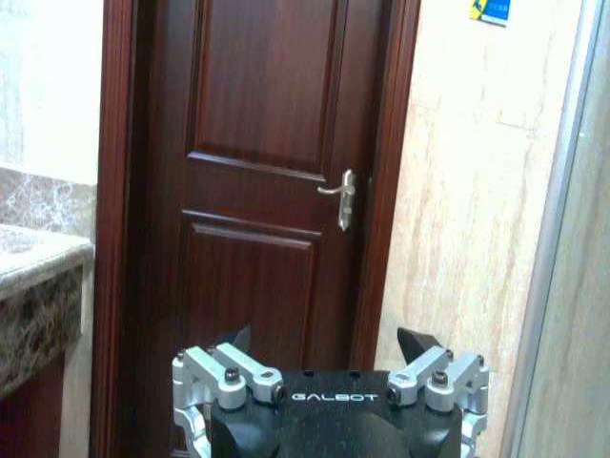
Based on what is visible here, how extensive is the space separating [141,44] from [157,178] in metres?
0.272

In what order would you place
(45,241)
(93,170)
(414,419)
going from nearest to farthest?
(414,419), (45,241), (93,170)

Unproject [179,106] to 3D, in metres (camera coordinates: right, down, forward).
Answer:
(-0.375, -0.276, 0.902)

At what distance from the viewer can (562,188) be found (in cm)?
91.4

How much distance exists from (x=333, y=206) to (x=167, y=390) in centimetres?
68.5

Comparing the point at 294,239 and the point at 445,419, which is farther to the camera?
the point at 294,239

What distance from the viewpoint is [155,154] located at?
35.72 inches

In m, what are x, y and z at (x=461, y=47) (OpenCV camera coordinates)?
(0.423, -0.386, 0.856)

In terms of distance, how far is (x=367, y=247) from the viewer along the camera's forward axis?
90.0cm

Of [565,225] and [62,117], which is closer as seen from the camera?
[62,117]

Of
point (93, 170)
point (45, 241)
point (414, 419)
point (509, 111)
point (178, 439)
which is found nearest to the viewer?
point (414, 419)

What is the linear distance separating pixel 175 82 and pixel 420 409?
3.153 ft

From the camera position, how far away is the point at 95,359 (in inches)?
33.05

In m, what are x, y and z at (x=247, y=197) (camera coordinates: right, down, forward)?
(-0.187, -0.082, 0.945)

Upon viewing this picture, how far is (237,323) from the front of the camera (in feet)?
3.223

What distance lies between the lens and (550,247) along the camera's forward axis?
932 millimetres

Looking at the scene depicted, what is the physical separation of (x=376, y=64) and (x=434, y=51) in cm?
16.5

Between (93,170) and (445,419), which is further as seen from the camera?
(93,170)

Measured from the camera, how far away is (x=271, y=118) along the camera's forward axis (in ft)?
3.053

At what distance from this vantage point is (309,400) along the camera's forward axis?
12.3 centimetres

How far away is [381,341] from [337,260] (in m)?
0.226

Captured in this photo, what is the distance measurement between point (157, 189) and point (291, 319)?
0.499 metres

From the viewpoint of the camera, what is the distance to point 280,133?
0.937m
